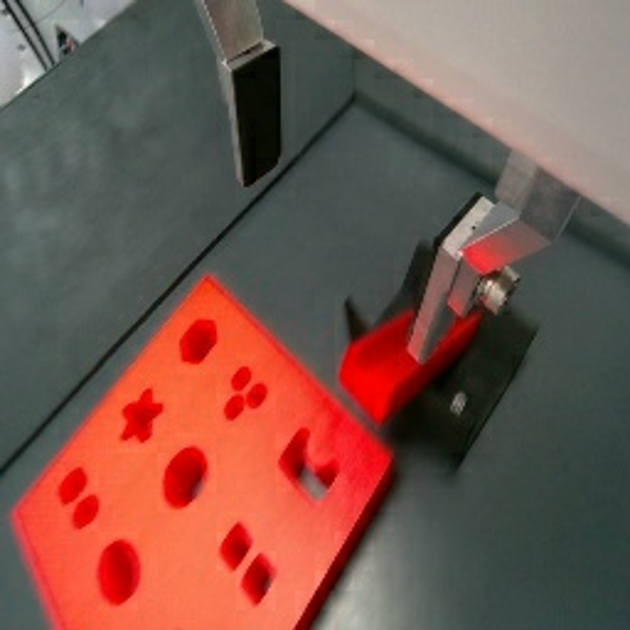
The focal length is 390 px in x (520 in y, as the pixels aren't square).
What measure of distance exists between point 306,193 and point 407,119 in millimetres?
145

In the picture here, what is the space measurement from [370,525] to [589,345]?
0.749ft

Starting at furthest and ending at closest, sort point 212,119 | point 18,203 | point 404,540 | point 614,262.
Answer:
1. point 212,119
2. point 18,203
3. point 614,262
4. point 404,540

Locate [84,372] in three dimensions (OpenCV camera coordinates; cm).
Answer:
(-24.9, 4.6, 42.8)

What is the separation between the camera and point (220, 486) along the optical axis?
301 millimetres

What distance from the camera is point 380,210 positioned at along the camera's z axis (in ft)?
1.475

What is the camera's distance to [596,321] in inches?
13.64

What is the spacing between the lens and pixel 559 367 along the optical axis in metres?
0.337

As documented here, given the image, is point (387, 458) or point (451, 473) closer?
point (387, 458)

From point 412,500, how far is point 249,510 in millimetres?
133

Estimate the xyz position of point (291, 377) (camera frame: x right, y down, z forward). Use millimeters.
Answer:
(-13, 38, 328)

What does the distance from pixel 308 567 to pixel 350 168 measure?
354 millimetres

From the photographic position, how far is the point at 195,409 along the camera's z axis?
33.3 cm

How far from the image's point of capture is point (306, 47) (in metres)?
0.498

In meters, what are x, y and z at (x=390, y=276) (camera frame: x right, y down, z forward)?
(0.088, -0.033, 0.410)

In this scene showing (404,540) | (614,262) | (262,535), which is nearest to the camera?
(262,535)

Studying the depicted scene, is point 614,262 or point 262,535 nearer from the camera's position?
point 262,535

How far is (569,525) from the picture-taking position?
288 mm

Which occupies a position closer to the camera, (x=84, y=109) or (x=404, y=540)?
(x=404, y=540)

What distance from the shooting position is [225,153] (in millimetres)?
469

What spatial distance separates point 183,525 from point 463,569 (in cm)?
21.5

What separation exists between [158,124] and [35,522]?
0.324 metres

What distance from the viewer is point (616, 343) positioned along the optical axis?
0.335 m
